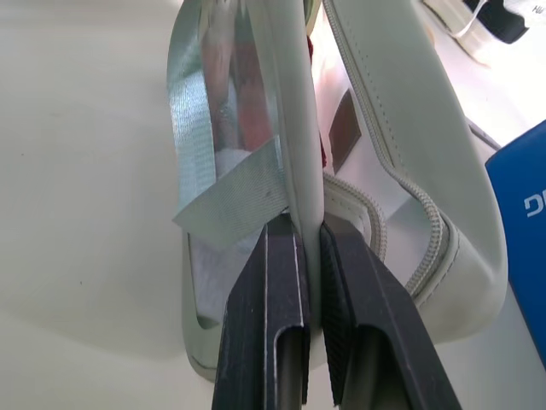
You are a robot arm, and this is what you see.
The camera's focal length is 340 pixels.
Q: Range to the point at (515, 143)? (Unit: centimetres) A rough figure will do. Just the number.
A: 33
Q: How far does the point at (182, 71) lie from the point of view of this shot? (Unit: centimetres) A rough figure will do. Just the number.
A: 20
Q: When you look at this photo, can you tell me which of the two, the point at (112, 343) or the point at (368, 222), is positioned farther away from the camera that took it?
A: point at (112, 343)
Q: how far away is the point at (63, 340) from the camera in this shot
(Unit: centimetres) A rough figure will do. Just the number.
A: 17
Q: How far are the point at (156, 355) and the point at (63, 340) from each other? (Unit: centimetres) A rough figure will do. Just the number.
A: 5
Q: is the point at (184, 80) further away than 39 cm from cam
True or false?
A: false
